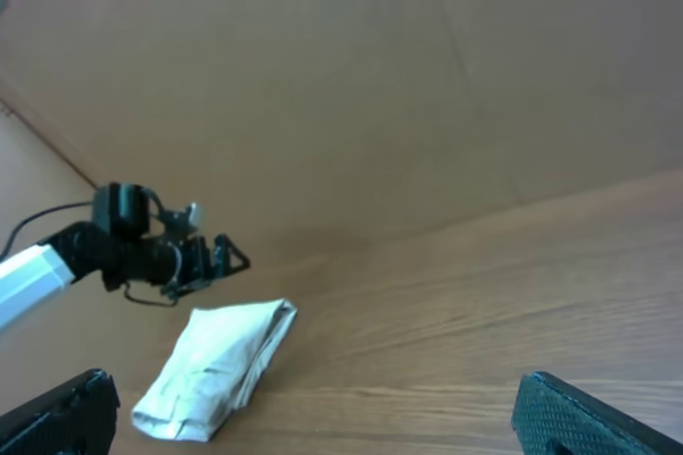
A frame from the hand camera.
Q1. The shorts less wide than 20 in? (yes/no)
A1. yes

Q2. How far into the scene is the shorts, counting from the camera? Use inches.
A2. 32.7 in

